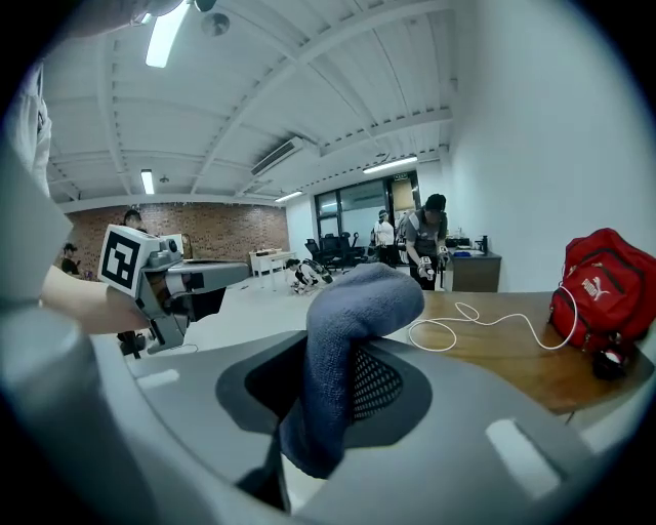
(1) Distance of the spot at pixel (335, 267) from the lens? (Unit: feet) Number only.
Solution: 14.9
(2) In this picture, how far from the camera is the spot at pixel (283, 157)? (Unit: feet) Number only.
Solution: 8.2
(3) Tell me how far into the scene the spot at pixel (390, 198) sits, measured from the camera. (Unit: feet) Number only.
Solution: 13.3
